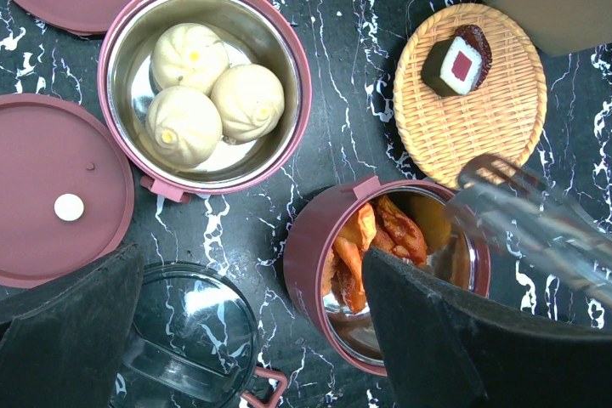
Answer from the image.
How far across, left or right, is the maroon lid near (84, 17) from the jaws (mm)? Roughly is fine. 129 millimeters to the left
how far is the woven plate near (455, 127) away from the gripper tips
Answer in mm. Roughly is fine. about 309 millimeters
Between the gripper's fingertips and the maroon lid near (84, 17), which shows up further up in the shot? the maroon lid near (84, 17)
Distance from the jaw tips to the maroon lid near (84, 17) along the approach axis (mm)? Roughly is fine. about 207 millimeters
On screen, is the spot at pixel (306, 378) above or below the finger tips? below
